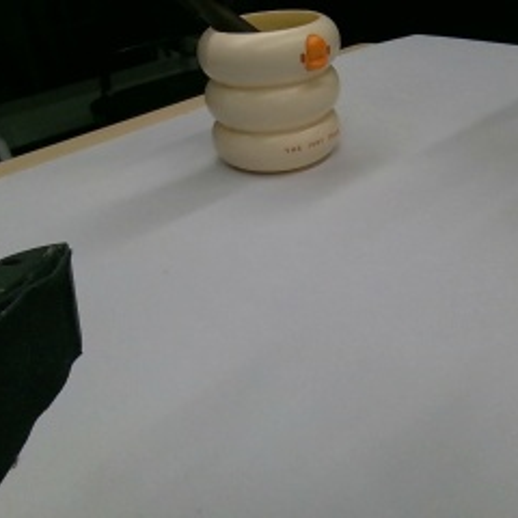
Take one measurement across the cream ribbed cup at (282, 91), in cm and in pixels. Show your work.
Physical size ≈ 9.6 cm
Endpoints: (206, 91), (337, 91)
Apparent size = 337 - 206 = 131 px
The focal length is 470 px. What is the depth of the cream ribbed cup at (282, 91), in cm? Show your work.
Distance = focal length * physical size / apparent size = 470 * 9.6 / 131 = 34.4 cm
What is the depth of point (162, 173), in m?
0.380
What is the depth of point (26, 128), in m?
1.542
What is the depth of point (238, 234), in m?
0.299
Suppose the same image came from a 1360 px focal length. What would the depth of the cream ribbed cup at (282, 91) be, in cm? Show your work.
Distance = focal length * physical size / apparent size = 1360 * 9.6 / 131 = 99.7 cm
